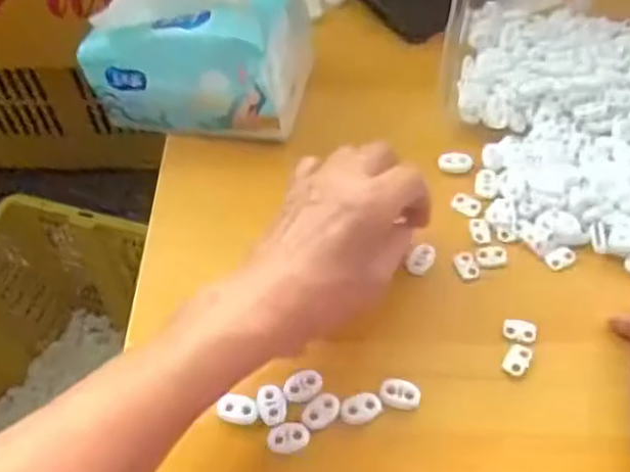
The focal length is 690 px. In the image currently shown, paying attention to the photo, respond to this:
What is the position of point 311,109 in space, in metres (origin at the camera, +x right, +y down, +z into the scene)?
(-0.003, -0.103, 0.562)

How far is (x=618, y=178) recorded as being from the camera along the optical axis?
1.430ft

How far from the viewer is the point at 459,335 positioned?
0.423 metres

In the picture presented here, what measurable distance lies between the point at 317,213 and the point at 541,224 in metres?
0.166

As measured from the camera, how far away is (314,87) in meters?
0.565

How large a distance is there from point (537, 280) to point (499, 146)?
10.1 centimetres

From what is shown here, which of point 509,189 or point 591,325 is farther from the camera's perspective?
point 509,189

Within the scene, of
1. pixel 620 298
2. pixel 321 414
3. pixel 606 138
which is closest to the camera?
pixel 321 414

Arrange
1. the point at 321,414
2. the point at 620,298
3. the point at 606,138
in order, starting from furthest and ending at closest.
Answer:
the point at 606,138, the point at 620,298, the point at 321,414

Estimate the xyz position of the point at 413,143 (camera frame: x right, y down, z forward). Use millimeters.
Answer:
(79, -74, 553)

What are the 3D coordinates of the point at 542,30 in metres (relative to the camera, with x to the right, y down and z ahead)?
(0.172, -0.156, 0.526)

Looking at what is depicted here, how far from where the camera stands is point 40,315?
90.3 centimetres

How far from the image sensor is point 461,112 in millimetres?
487

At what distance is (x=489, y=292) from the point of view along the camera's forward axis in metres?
0.426

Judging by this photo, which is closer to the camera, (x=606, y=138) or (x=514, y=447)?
(x=514, y=447)

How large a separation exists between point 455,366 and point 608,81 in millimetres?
231

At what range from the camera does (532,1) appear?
1.831ft

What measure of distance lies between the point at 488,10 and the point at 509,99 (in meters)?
0.104

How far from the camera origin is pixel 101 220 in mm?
814

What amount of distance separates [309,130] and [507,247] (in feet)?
0.648

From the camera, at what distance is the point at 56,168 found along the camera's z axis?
3.629 feet

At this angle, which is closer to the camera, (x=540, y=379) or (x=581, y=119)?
(x=540, y=379)

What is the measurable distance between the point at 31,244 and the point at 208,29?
0.527 m
